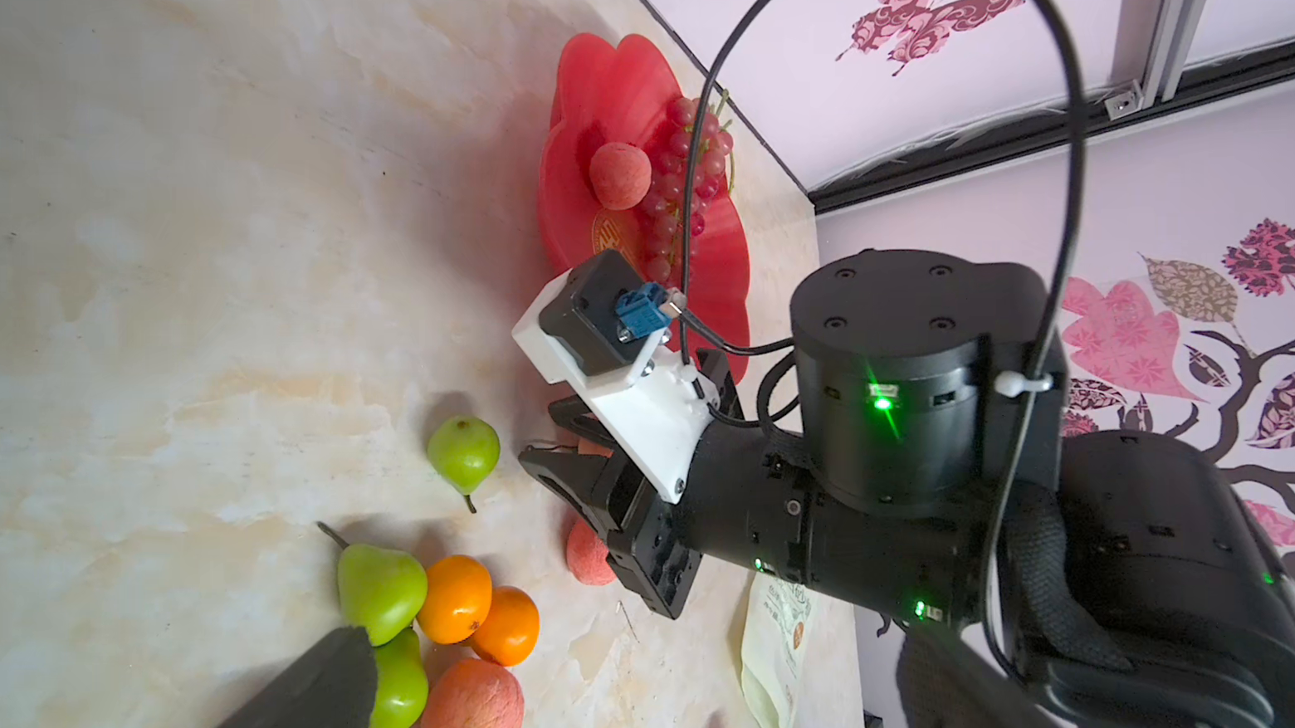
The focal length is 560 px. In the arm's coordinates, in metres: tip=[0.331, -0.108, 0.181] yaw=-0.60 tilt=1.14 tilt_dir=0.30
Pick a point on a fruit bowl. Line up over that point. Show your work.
Fruit bowl: at (615, 84)
Going straight down, the gripper lands at: (225, 605)
Offset right in the picture ≈ 0.158 m
Offset up in the picture ≈ 0.298 m
Picture right, in the arm's axes = (cos(yaw), sin(yaw)) = (cos(-0.60), sin(-0.60)) = (0.825, -0.565)
Picture up, in the arm's axes = (-sin(yaw), cos(yaw)) = (0.565, 0.825)
Move = offset right × picture right + offset up × picture up = 0.158 × (0.825, -0.565) + 0.298 × (0.565, 0.825) = (0.299, 0.157) m
Goal = tip + move = (0.331, -0.108) + (0.299, 0.157) = (0.630, 0.049) m
Length of the move = √(0.299² + 0.157²) = 0.338 m
Lined up before moving (within 0.02 m)? 0.338 ≥ 0.02, so no
